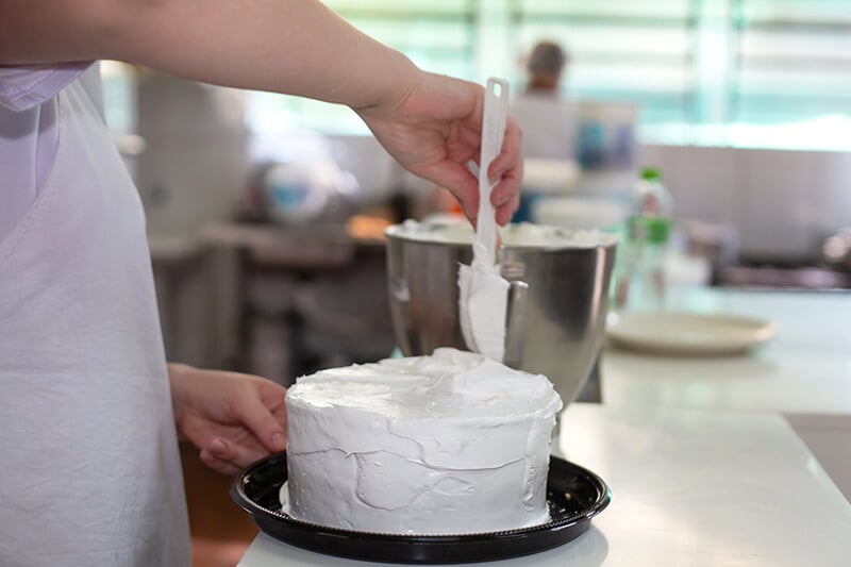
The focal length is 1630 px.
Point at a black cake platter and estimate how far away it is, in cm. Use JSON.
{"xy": [396, 548], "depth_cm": 123.3}
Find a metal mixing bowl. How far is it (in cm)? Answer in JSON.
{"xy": [534, 298], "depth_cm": 156.2}
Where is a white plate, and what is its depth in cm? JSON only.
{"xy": [687, 333], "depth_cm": 234.3}
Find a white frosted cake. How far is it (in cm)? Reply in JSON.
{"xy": [419, 445], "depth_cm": 126.7}
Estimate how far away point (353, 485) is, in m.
1.283
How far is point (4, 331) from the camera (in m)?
1.403
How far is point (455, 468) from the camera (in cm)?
127.4
